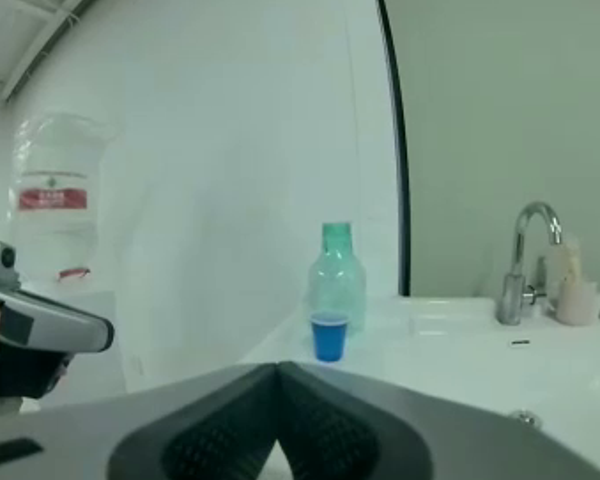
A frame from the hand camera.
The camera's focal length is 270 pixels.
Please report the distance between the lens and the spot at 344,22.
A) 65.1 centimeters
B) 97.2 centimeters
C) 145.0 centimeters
A) 65.1 centimeters
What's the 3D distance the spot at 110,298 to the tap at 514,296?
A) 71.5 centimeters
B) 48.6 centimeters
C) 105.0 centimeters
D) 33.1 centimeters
C) 105.0 centimeters
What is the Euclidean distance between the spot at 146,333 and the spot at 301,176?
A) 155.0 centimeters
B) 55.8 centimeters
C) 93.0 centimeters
C) 93.0 centimeters
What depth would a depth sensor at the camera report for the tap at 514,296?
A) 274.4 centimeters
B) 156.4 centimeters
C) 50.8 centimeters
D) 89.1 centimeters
C) 50.8 centimeters
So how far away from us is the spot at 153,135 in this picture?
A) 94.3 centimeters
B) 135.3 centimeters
A) 94.3 centimeters
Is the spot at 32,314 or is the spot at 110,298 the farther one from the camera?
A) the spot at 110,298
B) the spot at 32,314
A) the spot at 110,298
